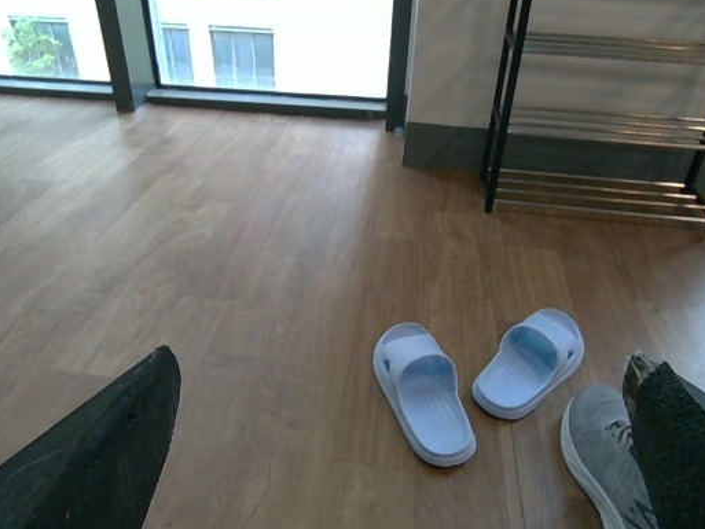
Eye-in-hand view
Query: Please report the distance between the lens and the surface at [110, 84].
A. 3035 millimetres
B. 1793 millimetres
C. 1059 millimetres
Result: B
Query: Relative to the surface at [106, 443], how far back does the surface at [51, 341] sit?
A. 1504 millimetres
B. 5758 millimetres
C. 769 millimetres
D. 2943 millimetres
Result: C
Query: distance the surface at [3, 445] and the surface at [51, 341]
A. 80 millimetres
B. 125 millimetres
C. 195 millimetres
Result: C
